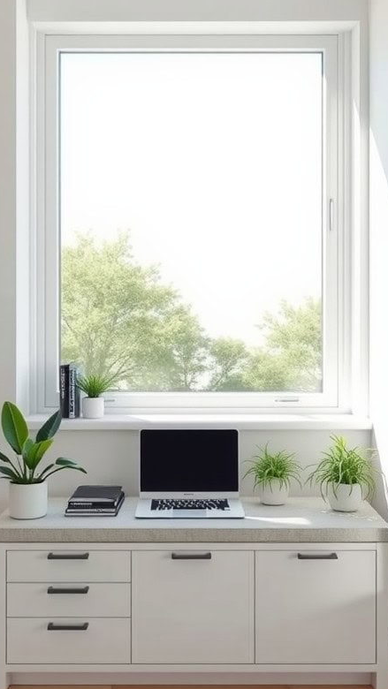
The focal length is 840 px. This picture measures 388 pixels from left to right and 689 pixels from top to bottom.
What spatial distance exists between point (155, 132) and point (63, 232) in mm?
577

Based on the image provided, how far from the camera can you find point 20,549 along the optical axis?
282cm

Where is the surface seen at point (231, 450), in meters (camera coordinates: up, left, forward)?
(-0.40, -0.14, 3.16)

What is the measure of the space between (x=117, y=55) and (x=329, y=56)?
2.91ft

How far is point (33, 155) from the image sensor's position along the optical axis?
3494 millimetres

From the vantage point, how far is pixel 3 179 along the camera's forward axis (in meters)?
3.26

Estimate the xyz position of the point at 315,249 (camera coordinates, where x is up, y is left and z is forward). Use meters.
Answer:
(0.40, -0.51, 3.53)

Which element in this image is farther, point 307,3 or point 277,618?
point 307,3

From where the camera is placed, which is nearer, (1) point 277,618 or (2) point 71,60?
(1) point 277,618

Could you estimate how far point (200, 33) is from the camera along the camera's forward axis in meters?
3.45

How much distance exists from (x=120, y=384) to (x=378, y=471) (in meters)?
1.11

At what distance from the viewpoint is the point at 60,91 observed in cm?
354

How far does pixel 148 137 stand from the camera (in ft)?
11.6

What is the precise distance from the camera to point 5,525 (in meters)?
2.86

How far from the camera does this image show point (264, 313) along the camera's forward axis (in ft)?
11.6

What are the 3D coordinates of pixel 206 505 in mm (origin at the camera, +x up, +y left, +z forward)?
(-589, -45, 3067)

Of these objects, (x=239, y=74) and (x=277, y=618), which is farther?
(x=239, y=74)

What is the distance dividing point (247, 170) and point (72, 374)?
1.12 metres

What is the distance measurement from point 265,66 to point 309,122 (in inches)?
11.7

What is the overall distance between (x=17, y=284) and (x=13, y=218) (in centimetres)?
26

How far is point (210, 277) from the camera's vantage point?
3.53 meters
